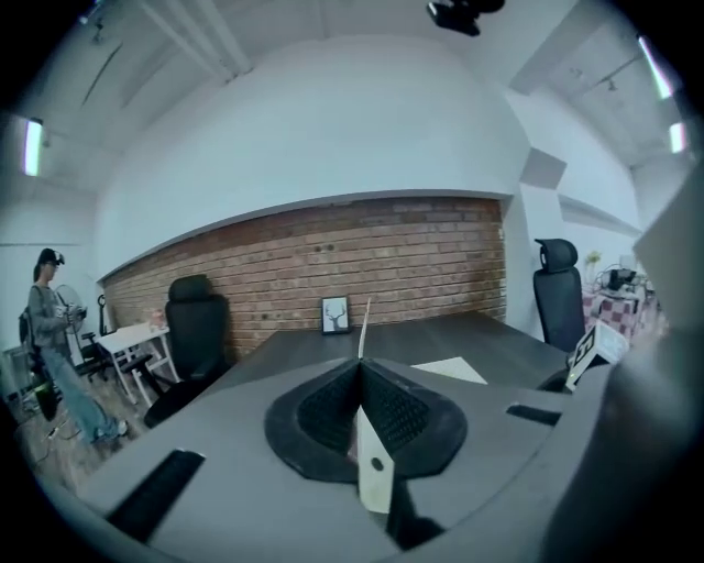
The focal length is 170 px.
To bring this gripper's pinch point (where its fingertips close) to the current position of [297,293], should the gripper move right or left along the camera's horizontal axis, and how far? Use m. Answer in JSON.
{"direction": "left", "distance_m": 0.327}

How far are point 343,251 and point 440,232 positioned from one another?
1.750 ft

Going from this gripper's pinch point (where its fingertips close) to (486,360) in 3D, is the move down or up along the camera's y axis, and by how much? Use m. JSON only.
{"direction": "down", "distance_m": 0.203}

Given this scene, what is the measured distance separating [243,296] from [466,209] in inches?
55.86

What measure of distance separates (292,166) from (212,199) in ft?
1.688

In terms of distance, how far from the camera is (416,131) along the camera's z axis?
0.639 m

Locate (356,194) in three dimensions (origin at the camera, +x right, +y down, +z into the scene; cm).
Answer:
(0.7, -39.5, 70.9)

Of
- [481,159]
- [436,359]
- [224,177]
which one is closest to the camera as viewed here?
[436,359]

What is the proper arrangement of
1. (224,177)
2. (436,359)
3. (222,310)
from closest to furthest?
(436,359) → (224,177) → (222,310)

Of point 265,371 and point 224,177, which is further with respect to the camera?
point 224,177

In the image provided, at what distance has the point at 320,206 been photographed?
835 mm

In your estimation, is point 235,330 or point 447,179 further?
point 235,330

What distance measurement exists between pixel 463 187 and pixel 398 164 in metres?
0.337

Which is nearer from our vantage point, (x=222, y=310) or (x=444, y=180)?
(x=444, y=180)

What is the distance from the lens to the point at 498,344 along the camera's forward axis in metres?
0.472

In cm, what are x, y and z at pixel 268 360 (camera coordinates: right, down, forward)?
(-34.8, 32.3, 58.4)

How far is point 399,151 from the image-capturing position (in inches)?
25.88

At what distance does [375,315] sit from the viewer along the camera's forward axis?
87.5 cm

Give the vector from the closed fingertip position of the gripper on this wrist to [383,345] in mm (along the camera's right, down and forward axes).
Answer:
(105, 213, 529)

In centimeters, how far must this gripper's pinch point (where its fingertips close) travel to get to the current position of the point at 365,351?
55.3

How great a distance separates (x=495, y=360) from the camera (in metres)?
0.402

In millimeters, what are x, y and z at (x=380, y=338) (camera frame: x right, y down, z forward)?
(110, 261, 714)

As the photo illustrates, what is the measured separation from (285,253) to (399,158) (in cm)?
75.7

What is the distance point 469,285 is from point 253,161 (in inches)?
54.07

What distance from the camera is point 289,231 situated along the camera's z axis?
0.855 meters

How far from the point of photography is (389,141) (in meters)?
0.653

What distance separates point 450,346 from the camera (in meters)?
0.547
